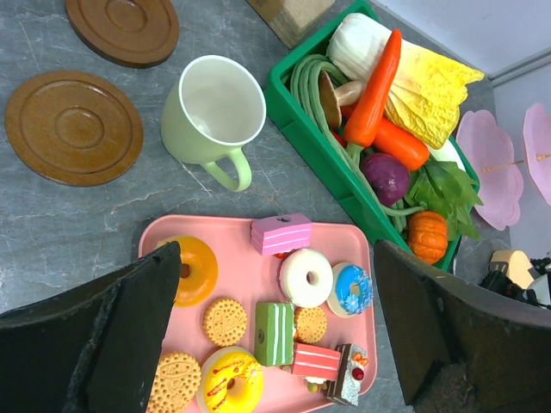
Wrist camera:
(1) Compared to the yellow donut at (232, 379), is the tray at (343, 243) more to the left or to the right in this photo?
Solution: Right.
(2) In the frame, are the jaws right or left of the pale-green mug at (215, 107)?
Solution: Right.
(3) On which side of the white donut at (306, 294) do the gripper's jaws appear in the photo, left or right?
Solution: Left.
(4) Horizontal direction for moving the tray at (343, 243) to the orange donut at (200, 264)? (left/right)
Solution: Left.
(5) Should the orange donut at (200, 264) go down or up in the frame in order to reach the yellow donut at (232, 379)?
Solution: Down.
